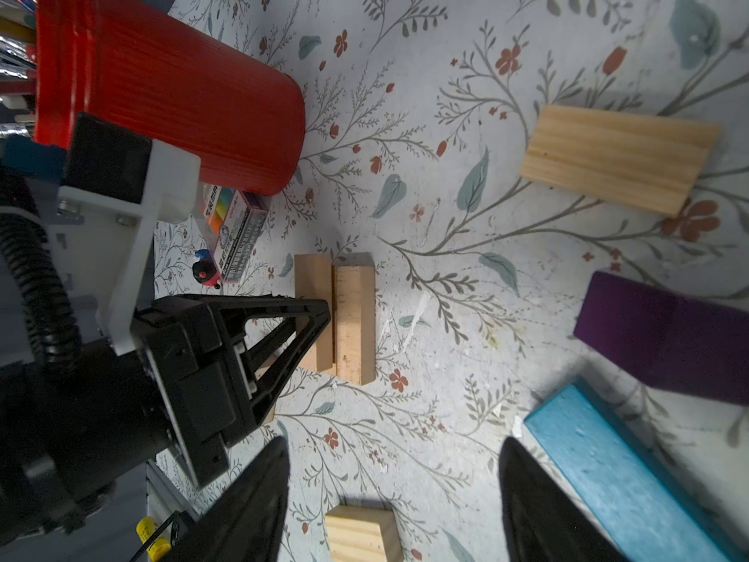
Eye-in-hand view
Should a hand pushing the pale pine brick @ (618, 158) toward the gripper rest on its left side, camera's view?
=> no
The purple block @ (681, 338) should sit in the middle of the final image. Adding canvas is not allowed, only trimming: which side, left or right?
=> left
Using clock directions with 12 straight ahead, is the purple block @ (681, 338) nearer 9 o'clock or 3 o'clock for someone behind the camera facing the same way?
=> 3 o'clock
For someone looking through this camera's viewfinder, is the pale pine brick @ (618, 158) on their left or right?
=> right
